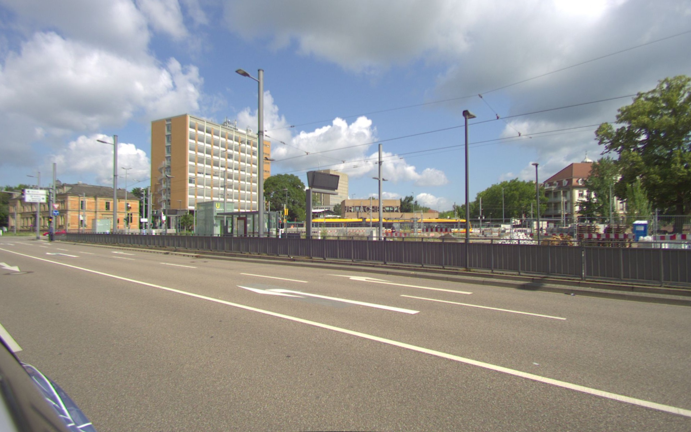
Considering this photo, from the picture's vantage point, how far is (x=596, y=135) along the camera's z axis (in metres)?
51.8

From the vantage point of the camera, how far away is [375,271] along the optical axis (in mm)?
11737

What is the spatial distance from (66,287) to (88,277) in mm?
2000

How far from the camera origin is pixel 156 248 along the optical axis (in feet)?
78.1

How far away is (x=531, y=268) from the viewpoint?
929cm

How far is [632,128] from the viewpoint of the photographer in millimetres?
54235

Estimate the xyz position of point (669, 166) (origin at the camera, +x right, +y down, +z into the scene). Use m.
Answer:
(42.87, -6.09, 46.69)

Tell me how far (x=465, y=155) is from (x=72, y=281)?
446 inches

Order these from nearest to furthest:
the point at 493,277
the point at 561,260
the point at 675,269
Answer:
the point at 675,269 → the point at 561,260 → the point at 493,277

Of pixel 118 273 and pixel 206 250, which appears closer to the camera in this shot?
pixel 118 273

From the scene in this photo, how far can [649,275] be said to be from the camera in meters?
7.83

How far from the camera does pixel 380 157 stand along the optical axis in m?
25.2

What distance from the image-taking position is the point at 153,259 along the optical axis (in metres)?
17.8

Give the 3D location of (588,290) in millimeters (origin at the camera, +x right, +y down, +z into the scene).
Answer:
(5544, 1639, 8006)

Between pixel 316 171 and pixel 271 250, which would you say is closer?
pixel 316 171

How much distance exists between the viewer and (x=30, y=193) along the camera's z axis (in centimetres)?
4368

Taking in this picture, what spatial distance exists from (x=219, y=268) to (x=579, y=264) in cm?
1110

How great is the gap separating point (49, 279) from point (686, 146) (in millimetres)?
63236

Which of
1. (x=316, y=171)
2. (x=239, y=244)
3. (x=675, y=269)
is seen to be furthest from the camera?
(x=239, y=244)

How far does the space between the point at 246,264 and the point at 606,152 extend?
5955cm

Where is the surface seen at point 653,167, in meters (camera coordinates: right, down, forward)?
(40.22, -5.88, 46.12)

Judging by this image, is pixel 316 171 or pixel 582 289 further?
pixel 316 171

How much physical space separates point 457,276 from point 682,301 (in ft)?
14.8
